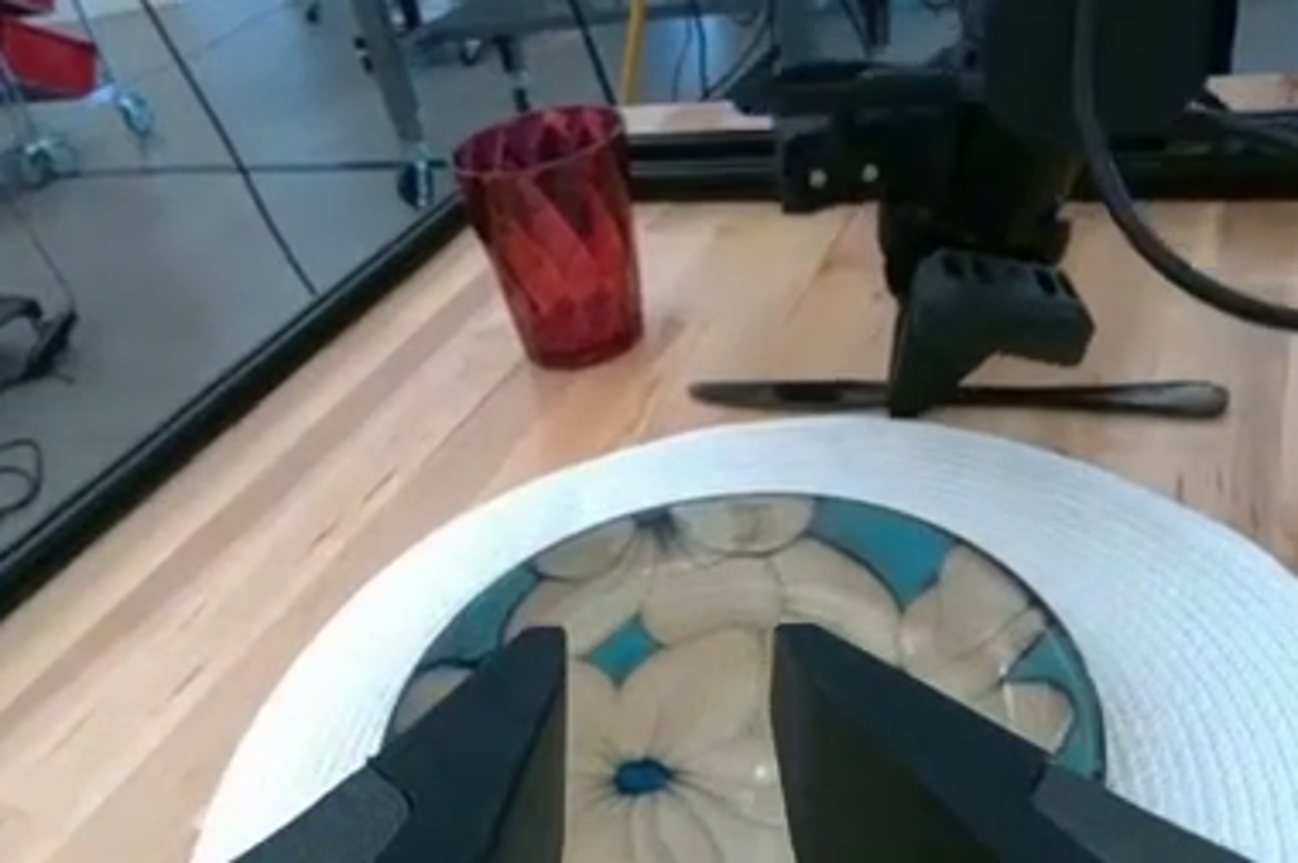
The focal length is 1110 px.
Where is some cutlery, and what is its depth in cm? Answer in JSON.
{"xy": [970, 398], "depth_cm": 48.4}
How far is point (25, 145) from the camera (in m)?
4.06
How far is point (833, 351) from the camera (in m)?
0.54
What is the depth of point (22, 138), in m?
4.06
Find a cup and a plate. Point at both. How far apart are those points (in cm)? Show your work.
Cup: pixel (553, 227), depth ≈ 54.1 cm
Plate: pixel (964, 618), depth ≈ 35.6 cm
Difference across the image ≈ 21.5 cm
Depth difference = 54.1 - 35.6 = 18.5 cm
Total distance = √(difference across the image² + depth difference²) = √(21.5² + 18.5²) = 28.4 cm
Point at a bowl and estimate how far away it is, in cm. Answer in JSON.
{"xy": [672, 775], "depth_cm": 34.4}
